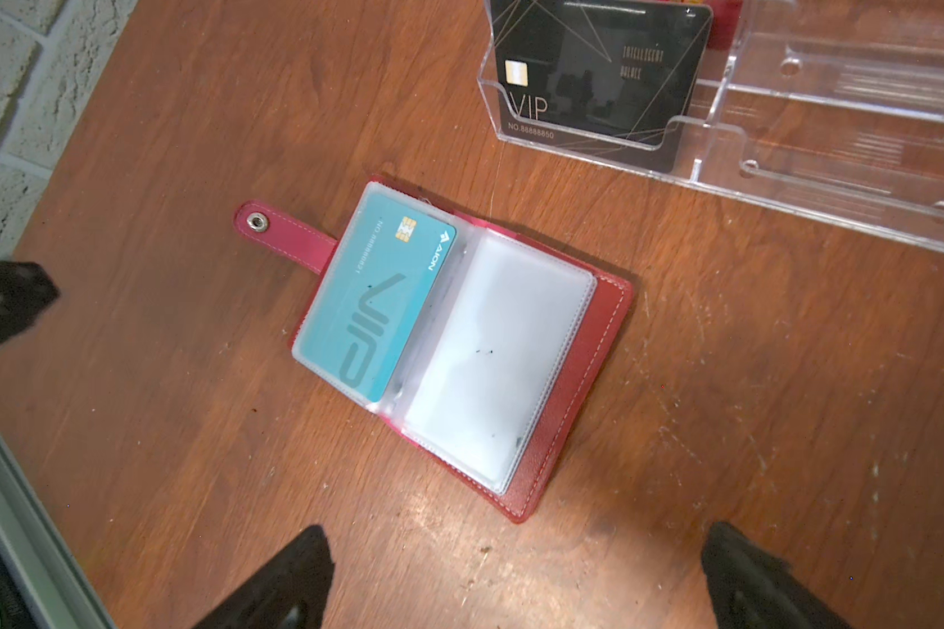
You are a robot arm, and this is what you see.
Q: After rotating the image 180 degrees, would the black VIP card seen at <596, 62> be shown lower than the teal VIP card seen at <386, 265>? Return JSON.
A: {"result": "yes"}
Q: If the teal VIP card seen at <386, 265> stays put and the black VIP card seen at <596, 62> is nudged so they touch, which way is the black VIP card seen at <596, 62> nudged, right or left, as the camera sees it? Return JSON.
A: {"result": "left"}
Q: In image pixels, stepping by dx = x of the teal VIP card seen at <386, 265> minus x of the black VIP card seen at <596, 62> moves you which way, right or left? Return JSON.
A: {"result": "left"}
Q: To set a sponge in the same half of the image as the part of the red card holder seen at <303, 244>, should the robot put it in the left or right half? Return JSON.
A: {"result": "left"}
